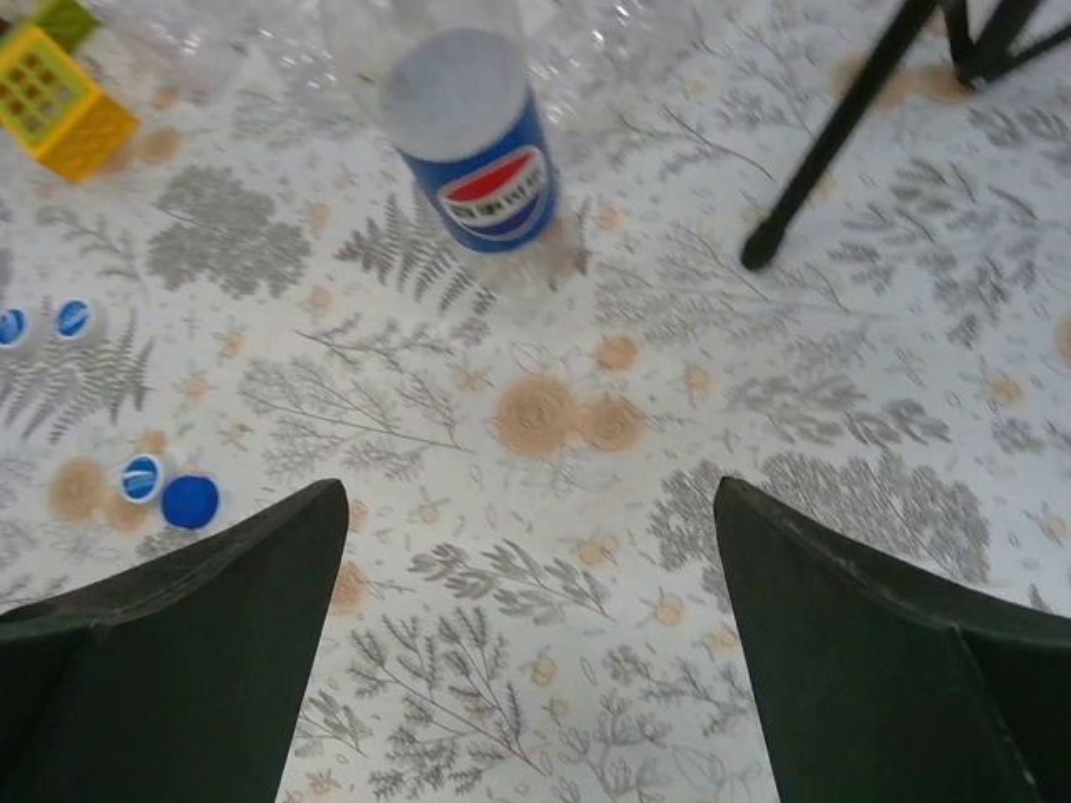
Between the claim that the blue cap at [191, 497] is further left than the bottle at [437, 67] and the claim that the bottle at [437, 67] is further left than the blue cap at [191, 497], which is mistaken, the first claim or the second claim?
the second claim

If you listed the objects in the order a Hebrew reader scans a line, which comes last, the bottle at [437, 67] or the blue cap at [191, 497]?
the blue cap

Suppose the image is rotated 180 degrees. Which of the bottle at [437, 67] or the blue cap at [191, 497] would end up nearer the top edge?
the blue cap

